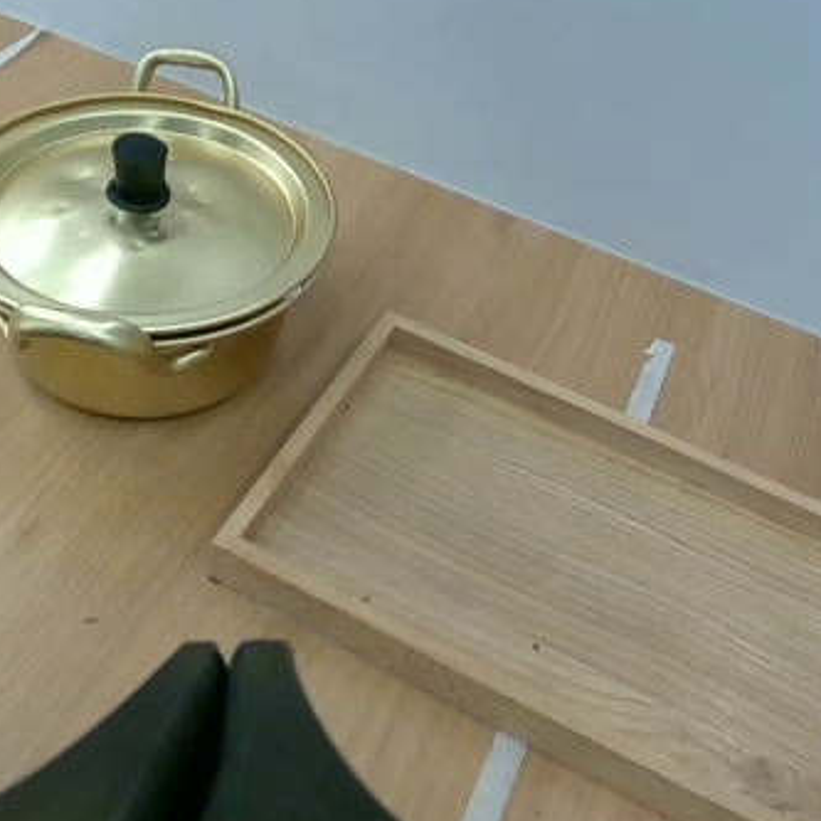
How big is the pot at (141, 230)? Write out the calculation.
True size ≈ 16.4 cm
Edges: (63, 104), (246, 385)
Apparent size = √((246 - 63)² + (385 - 104)²) = 335 px
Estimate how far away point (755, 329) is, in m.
0.528
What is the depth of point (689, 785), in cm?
32.5
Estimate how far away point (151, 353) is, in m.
0.356
